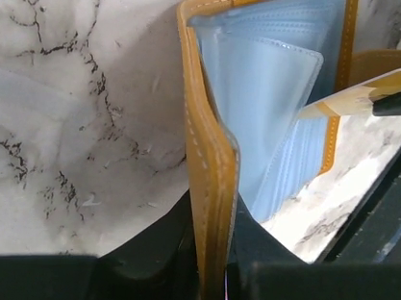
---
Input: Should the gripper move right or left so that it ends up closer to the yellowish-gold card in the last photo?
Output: Right
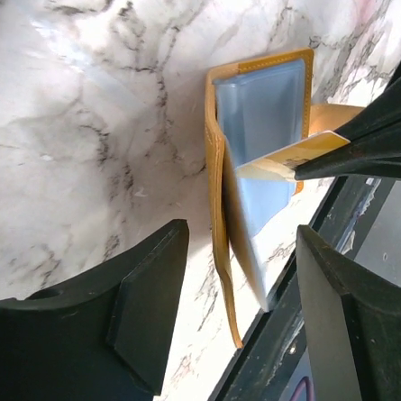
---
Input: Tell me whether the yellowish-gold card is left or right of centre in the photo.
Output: Right
